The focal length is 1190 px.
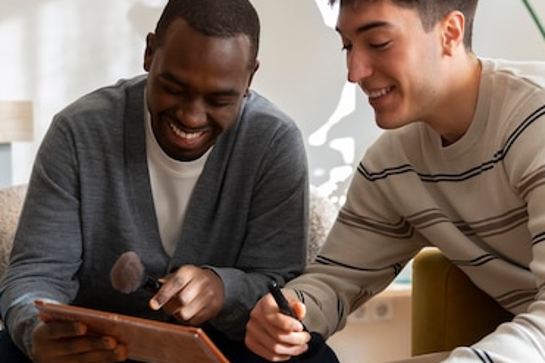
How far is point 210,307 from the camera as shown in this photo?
1.88 m

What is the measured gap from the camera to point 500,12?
3.64m

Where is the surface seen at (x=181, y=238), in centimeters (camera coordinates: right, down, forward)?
(-16, 10, 204)

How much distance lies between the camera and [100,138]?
6.76ft

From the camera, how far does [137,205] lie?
2052 mm

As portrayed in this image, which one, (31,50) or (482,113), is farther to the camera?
(31,50)

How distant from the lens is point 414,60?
5.74 feet

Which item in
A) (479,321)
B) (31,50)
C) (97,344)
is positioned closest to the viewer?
(97,344)

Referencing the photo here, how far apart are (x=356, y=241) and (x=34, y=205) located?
0.55 metres

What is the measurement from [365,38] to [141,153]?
50cm

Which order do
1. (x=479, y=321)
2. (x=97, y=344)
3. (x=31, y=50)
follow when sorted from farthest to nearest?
(x=31, y=50) > (x=479, y=321) > (x=97, y=344)

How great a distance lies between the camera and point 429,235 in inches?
74.0

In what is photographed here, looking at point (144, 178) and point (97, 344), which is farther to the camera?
point (144, 178)

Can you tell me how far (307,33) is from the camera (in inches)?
138

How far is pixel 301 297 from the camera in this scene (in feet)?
6.11

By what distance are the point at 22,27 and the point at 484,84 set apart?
1.86 m

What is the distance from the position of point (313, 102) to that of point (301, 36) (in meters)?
0.20

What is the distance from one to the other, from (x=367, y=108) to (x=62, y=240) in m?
1.77

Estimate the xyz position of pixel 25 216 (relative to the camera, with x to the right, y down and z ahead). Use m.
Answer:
(-0.42, 0.06, 2.04)

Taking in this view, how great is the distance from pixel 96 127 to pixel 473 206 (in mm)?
683

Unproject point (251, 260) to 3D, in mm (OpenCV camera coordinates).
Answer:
(-35, 136, 2038)

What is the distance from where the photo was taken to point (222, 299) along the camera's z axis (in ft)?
6.24

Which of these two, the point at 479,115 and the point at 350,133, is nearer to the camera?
the point at 479,115
